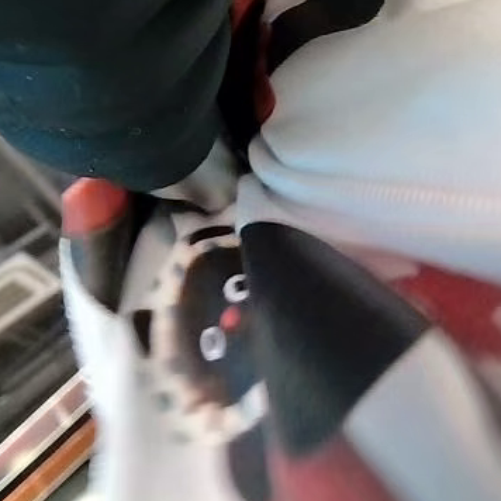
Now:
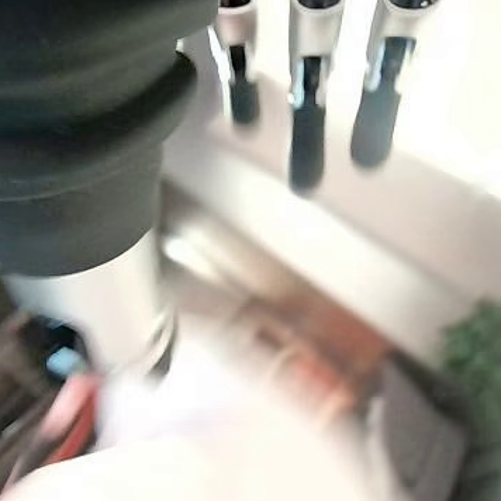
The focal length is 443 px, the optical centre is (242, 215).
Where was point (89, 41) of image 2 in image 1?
on the gripper
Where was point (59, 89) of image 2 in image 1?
on the gripper
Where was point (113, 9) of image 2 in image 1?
on the gripper
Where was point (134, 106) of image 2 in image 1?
on the gripper
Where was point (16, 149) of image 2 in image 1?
on the gripper
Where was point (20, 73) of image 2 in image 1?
on the gripper
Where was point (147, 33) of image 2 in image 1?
on the gripper
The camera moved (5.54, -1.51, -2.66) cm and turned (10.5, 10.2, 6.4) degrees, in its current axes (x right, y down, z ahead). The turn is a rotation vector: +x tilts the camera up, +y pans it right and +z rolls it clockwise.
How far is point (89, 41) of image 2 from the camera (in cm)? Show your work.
Same point in image 1: it moves with the camera, so can't triangulate
Estimated depth ≈ 5.4 cm
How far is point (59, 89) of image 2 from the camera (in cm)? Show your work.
Same point in image 1: it moves with the camera, so can't triangulate
Estimated depth ≈ 5.8 cm
